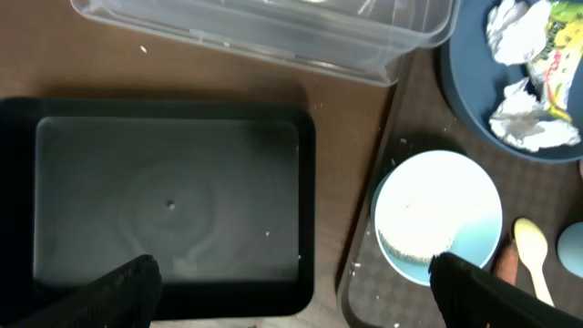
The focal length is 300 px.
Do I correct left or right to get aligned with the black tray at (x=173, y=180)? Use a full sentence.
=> Aligning the TCP with the black tray at (x=173, y=180) requires a shift to the left.
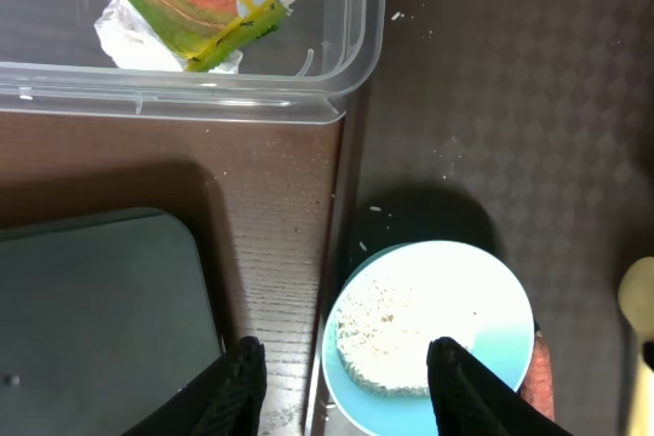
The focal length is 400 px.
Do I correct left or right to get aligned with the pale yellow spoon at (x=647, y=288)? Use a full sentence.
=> Aligning the TCP with the pale yellow spoon at (x=647, y=288) requires a shift to the right.
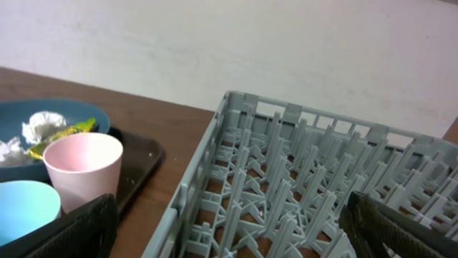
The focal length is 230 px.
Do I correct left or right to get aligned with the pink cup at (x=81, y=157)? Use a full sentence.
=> Aligning the TCP with the pink cup at (x=81, y=157) requires a shift to the left.
